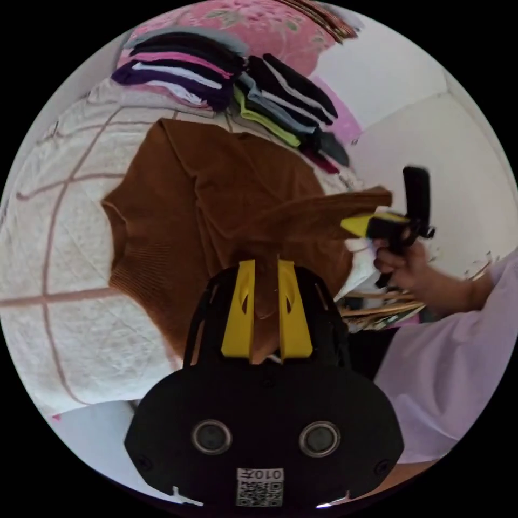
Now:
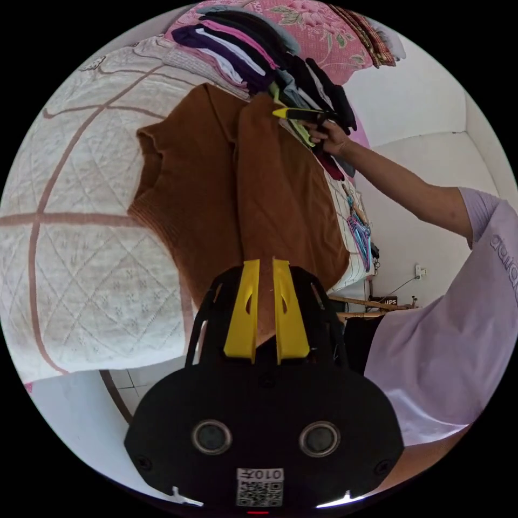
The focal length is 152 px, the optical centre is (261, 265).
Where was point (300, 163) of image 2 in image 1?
[282, 170]
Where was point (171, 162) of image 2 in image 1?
[133, 225]
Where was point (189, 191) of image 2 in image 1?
[154, 251]
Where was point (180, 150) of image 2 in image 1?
[140, 208]
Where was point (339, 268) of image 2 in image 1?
[341, 274]
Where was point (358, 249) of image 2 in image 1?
[366, 243]
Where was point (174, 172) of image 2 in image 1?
[137, 235]
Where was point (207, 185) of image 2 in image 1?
[171, 237]
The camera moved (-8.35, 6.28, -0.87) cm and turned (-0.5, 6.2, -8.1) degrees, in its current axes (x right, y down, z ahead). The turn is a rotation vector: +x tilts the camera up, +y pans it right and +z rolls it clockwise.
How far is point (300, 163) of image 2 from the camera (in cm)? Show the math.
Match in image 1: (282, 170)
Lens distortion: too large to triangulate
Depth ~ 52.5 cm
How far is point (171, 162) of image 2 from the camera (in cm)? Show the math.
Match in image 1: (133, 225)
Lens distortion: too large to triangulate
Depth ~ 18.5 cm
